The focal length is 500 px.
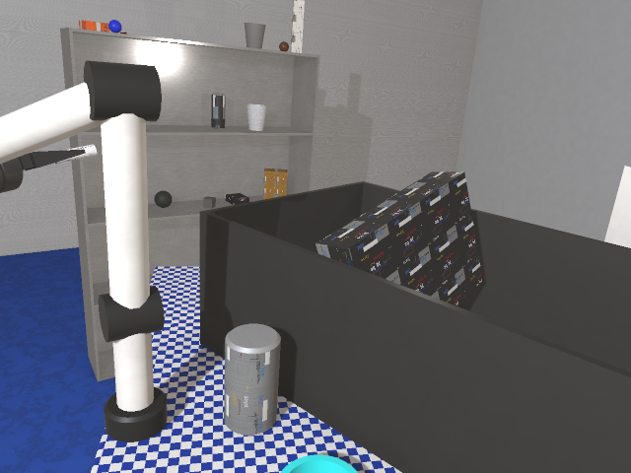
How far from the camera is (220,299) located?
0.74 meters

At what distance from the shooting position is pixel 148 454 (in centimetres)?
57.4

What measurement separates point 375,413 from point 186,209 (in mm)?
1556

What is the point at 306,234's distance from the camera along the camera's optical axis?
35.95 inches

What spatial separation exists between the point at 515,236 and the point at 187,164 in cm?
153.7

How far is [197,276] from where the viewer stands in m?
1.05

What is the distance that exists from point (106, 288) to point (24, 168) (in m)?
1.37

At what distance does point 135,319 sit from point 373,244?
0.961 feet

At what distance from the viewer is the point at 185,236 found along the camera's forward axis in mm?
2152

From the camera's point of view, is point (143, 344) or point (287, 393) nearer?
point (143, 344)

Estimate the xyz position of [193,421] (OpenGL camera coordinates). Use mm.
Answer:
(-152, -232, -630)

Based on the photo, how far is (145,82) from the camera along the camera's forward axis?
469 millimetres

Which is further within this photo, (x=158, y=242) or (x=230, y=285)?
(x=158, y=242)

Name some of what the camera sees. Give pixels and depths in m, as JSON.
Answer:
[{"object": "can", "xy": [251, 378], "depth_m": 0.581}]

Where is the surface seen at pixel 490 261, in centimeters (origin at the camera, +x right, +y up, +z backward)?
(30.8, -4.4, -85.5)

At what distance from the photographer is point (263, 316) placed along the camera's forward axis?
26.78 inches

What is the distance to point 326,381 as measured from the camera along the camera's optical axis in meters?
0.62
